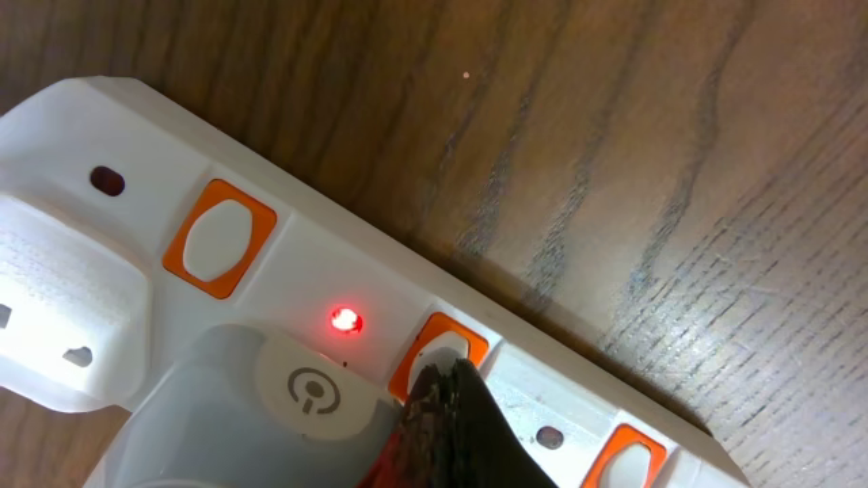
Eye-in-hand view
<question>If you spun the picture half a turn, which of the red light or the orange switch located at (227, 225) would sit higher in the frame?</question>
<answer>the red light</answer>
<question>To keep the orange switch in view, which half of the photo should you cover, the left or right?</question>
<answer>right</answer>
